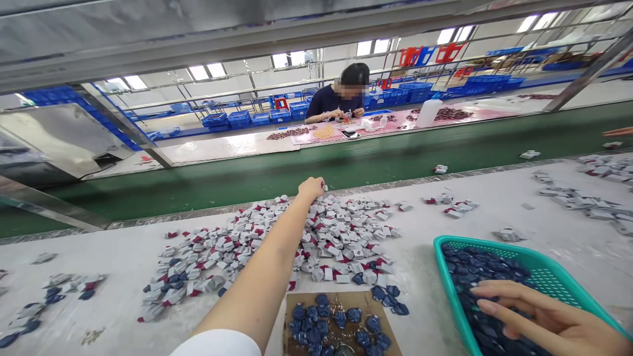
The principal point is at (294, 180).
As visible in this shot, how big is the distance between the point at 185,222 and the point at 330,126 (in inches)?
40.27

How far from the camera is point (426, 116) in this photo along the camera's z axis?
0.796m

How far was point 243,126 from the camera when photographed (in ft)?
11.999

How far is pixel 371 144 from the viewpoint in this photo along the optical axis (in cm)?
76.4

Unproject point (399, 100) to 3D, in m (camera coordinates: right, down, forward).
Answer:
(2.430, -2.444, 3.610)

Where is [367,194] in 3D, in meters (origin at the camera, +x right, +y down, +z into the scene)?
(0.214, 0.057, 0.458)

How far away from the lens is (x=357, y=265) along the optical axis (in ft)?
0.962

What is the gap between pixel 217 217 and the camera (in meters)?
0.471

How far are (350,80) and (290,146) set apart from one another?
0.606 meters

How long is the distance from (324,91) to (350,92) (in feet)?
0.584

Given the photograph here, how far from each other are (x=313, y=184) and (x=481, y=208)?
419 mm

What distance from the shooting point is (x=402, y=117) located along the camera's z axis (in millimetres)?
993

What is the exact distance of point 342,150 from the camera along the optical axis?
745mm

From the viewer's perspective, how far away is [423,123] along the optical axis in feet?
2.676

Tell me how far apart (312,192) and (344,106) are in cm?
112.1

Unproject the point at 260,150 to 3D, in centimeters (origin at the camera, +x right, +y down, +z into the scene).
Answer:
(-18.0, -21.2, 82.6)

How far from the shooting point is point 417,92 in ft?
11.550
